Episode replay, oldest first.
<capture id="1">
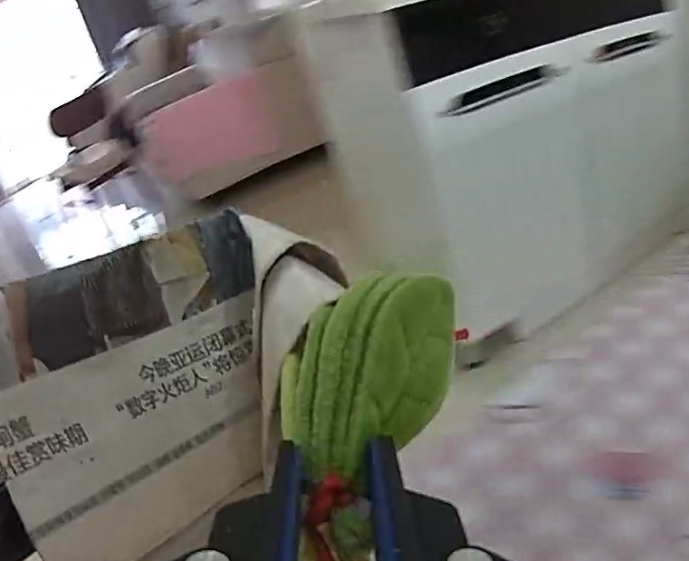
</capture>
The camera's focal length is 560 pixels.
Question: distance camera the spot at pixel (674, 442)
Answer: 21.5 cm

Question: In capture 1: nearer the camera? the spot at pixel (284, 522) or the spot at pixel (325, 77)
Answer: The spot at pixel (284, 522)

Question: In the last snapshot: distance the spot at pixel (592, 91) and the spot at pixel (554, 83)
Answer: 13.2 cm

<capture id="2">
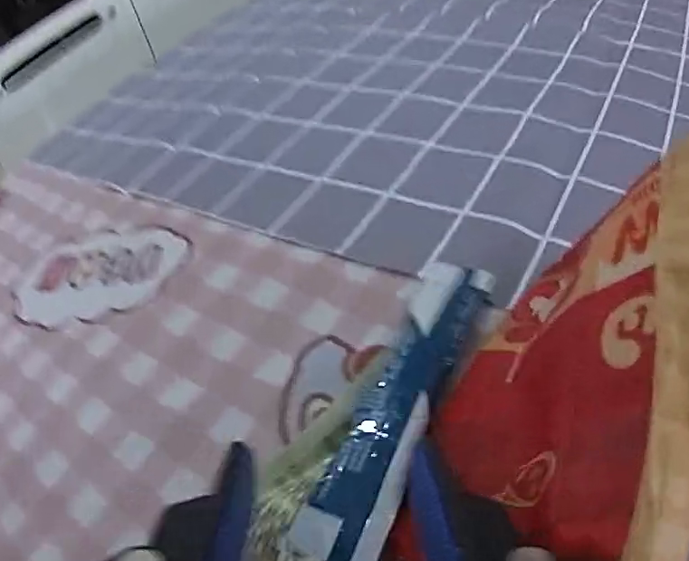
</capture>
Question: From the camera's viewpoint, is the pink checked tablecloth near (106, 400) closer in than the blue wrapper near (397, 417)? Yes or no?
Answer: No

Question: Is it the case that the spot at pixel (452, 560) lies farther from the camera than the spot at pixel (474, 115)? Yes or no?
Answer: No

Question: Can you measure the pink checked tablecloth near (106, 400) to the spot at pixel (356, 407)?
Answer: 9.6 cm

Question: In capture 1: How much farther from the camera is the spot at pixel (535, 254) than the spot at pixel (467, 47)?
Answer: 28.7 cm

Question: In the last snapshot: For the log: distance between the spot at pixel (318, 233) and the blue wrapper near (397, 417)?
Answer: 9.9 cm

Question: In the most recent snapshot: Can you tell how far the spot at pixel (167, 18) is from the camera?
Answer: 114.5 cm

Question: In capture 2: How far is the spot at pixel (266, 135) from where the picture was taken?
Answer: 28.0 cm

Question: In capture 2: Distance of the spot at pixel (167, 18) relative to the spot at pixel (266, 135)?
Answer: 108.0 cm

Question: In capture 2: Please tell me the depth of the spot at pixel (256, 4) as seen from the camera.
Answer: 45.0 cm

